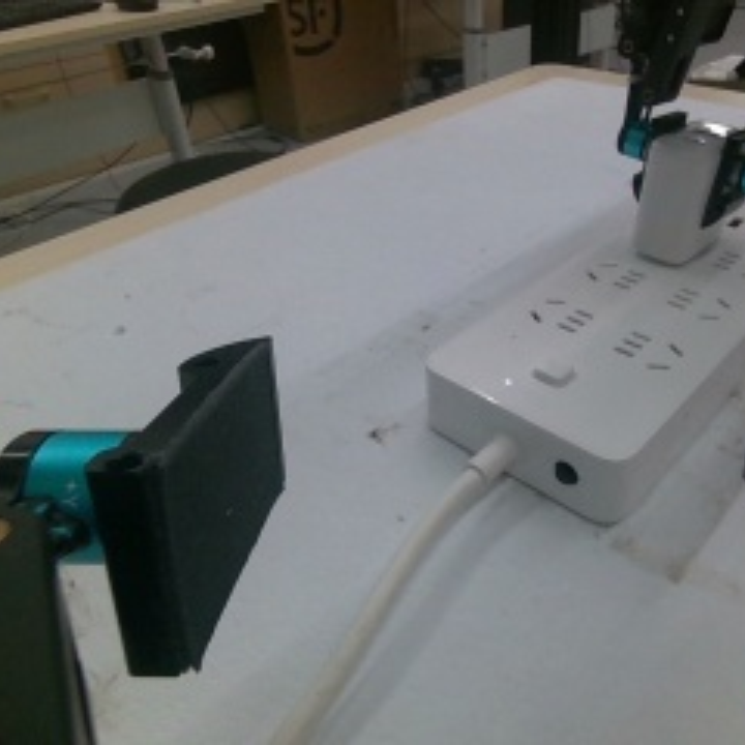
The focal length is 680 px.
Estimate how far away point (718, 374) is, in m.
0.247
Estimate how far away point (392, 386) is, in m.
0.287
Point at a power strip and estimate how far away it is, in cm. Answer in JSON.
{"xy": [594, 370], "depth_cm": 24.3}
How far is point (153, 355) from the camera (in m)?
0.313
